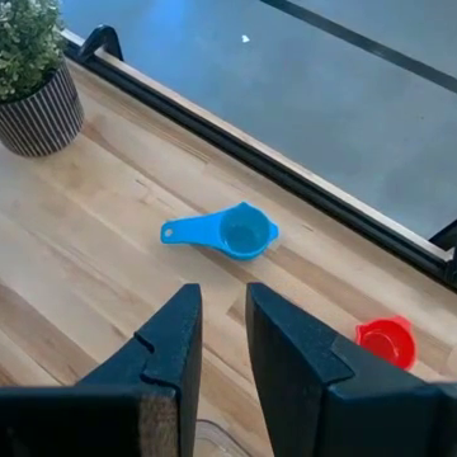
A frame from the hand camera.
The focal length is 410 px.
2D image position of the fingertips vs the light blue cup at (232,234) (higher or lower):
Lower.
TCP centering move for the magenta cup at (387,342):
Right: 20.9 cm; down: 22.0 cm.
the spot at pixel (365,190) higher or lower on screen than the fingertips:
Higher.
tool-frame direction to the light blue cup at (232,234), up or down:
Down.
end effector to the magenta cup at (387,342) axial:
28.5 cm.
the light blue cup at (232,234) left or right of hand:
Right.
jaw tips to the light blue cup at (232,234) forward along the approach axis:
37.9 cm.
